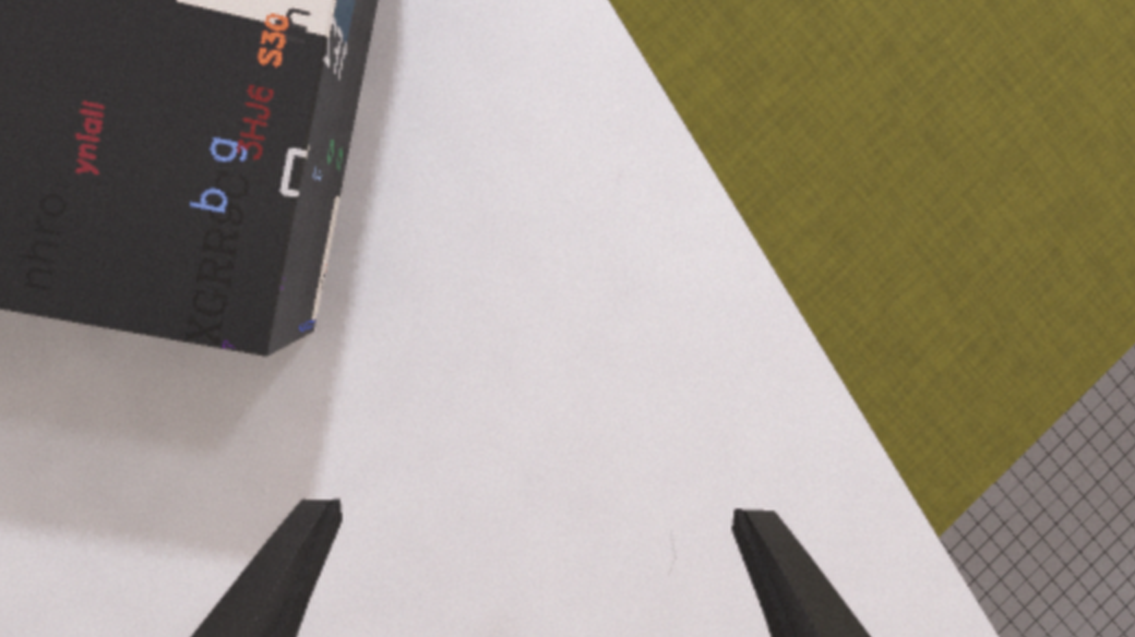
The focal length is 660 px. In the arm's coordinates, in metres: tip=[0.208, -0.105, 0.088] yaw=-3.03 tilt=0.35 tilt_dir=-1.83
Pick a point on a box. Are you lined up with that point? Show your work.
Box: at (101, 31)
Where the gripper would land: (505, 415)
Error right in the image ≈ -0.090 m
Error up in the image ≈ 0.096 m
Image right, in the arm's axes = (cos(yaw), sin(yaw)) = (cos(-3.03), sin(-3.03)) = (-0.994, -0.111)
Image up, in the arm's axes = (-sin(yaw), cos(yaw)) = (0.111, -0.994)
Move = error right × image right + error up × image up = -0.090 × (-0.994, -0.111) + 0.096 × (0.111, -0.994) = (0.100, -0.085) m
Target = tip + move = (0.208, -0.105) + (0.100, -0.085) = (0.308, -0.190) m
Distance to move = √(0.100² + (-0.085)²) = 0.131 m
Lined up (within 0.02 m)? 0.131 ≥ 0.02, so no
